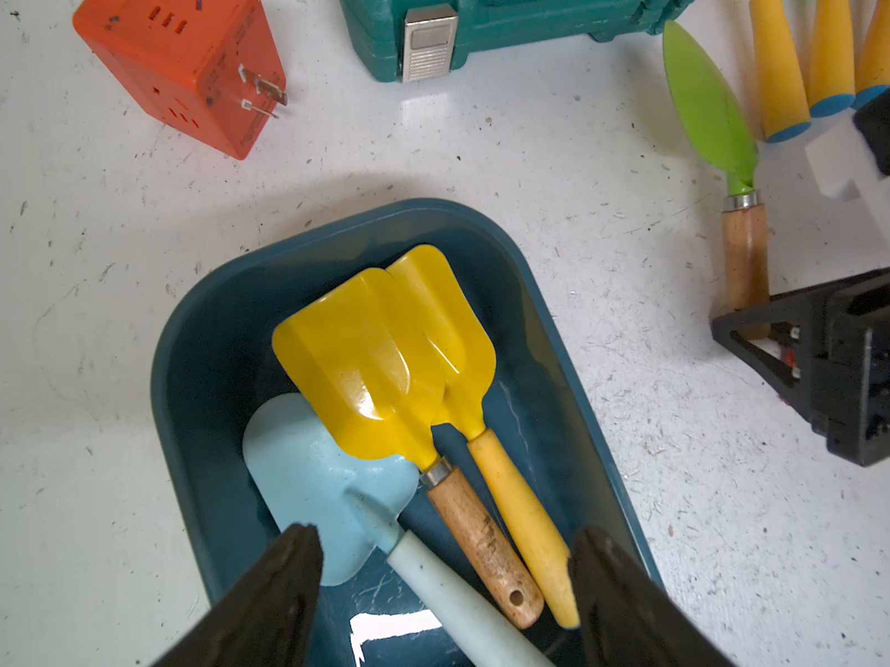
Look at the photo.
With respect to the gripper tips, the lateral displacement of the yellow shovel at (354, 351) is 4.7 cm left.
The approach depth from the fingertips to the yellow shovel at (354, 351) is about 10.2 cm.
